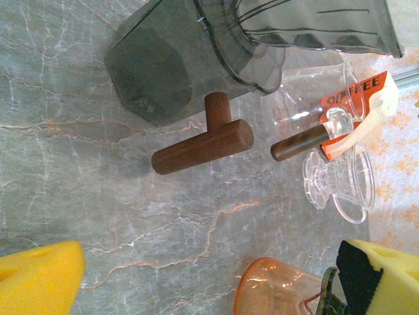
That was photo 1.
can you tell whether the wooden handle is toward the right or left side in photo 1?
right
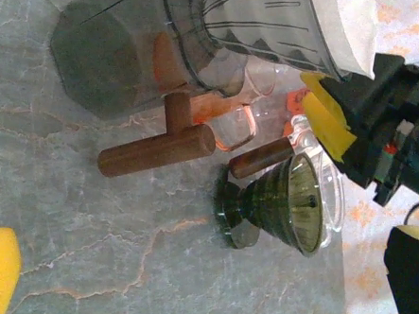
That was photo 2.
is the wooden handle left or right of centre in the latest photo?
right
